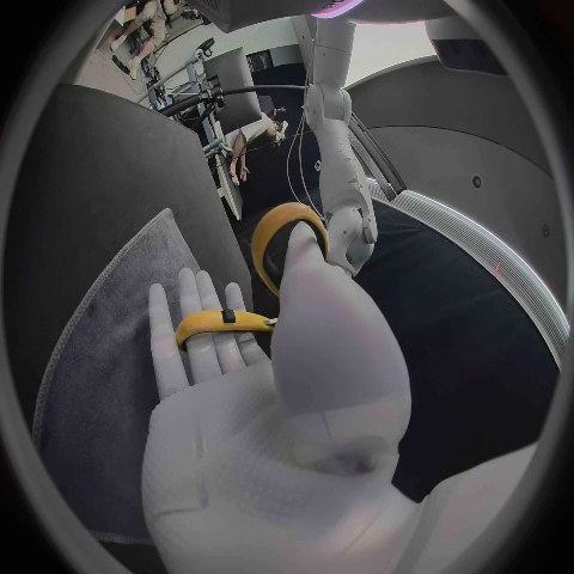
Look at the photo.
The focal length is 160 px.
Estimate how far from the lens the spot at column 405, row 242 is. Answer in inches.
About 44.8 in.
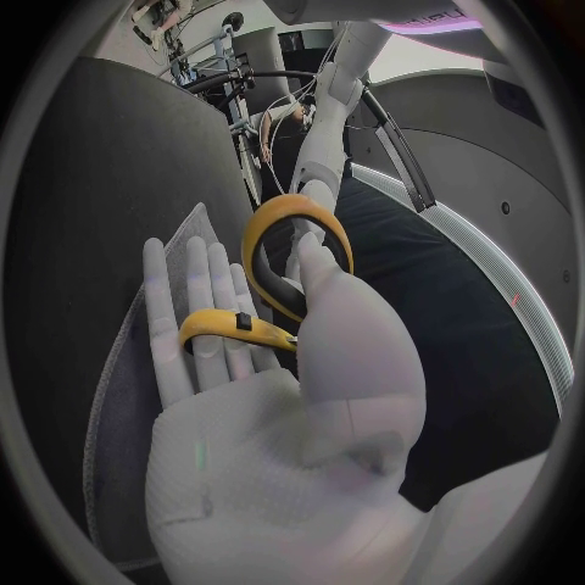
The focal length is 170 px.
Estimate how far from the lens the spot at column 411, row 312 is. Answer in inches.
About 33.7 in.
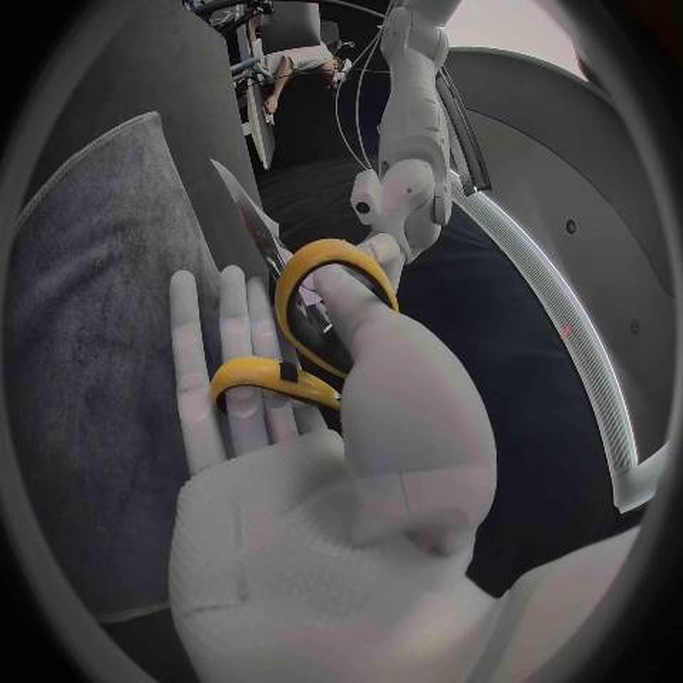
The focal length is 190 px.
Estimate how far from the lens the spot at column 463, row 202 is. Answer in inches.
About 54.2 in.
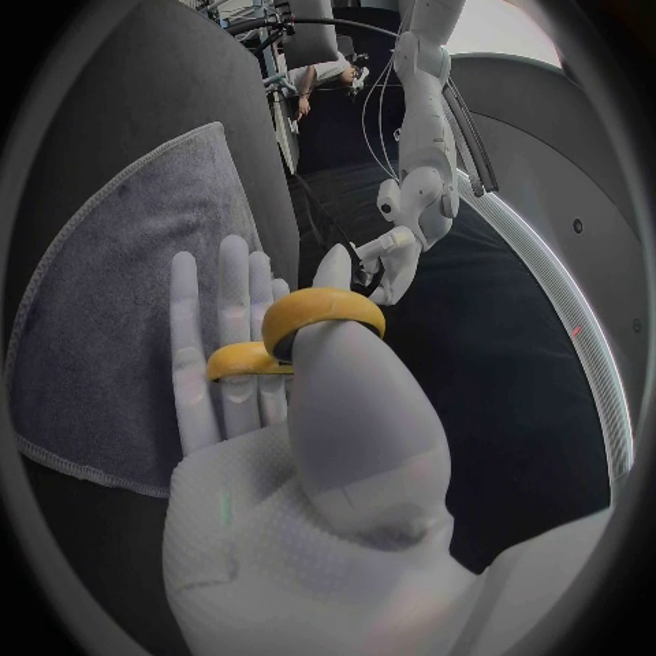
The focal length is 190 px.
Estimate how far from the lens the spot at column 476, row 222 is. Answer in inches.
About 47.8 in.
